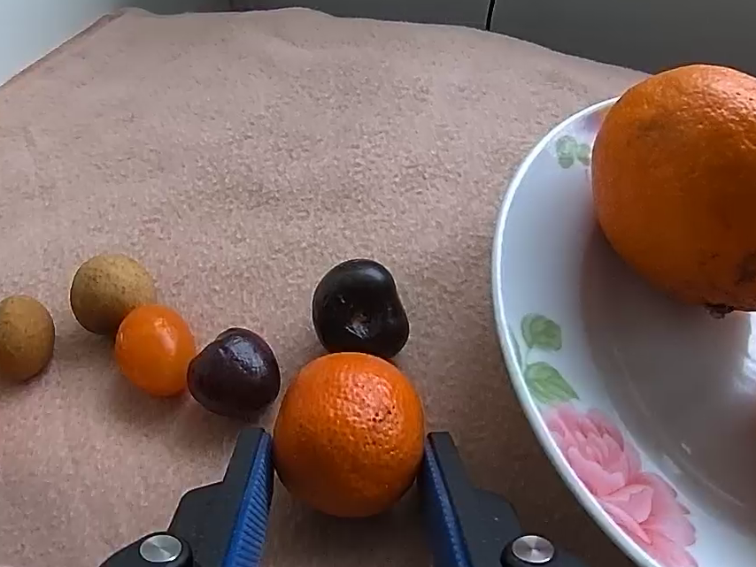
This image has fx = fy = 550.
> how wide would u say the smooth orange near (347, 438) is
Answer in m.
0.031 m.
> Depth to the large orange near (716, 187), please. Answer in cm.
9.1 cm.
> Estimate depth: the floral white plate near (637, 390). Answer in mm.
120 mm.
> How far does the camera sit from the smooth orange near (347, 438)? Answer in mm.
104 mm.
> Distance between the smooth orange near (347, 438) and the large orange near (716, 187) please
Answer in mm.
93 mm.
